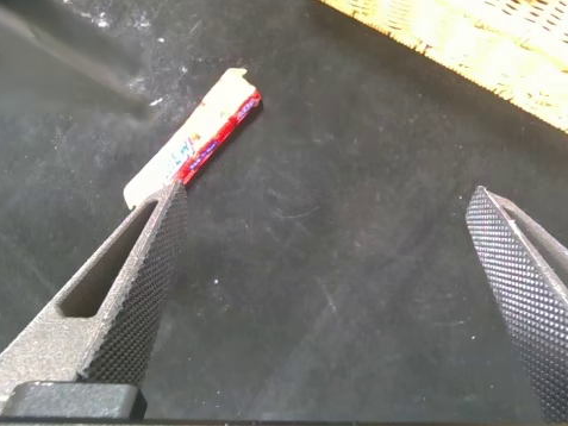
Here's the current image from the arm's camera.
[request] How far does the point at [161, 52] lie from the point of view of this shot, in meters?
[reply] Roughly 0.335 meters.
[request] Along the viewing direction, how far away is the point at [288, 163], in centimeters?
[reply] Roughly 29.1 centimeters.
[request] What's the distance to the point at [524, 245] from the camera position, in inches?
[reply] Roughly 3.6 inches.
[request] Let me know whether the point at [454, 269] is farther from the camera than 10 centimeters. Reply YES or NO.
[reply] YES.
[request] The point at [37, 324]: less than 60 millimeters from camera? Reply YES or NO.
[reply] NO.
